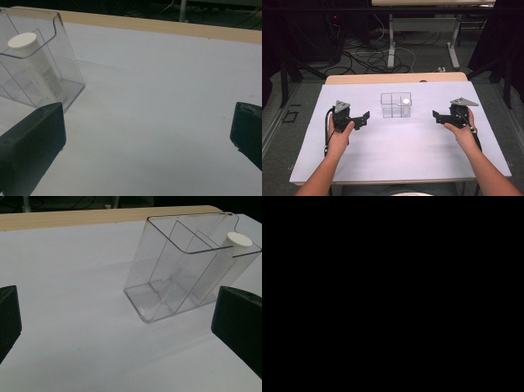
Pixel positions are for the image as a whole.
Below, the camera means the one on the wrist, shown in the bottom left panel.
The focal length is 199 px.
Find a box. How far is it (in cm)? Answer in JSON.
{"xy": [164, 286], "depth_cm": 19.2}
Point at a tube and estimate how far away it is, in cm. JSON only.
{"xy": [225, 259], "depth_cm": 19.3}
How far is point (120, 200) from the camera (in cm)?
204.4
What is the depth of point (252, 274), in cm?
33.9
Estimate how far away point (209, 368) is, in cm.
20.5
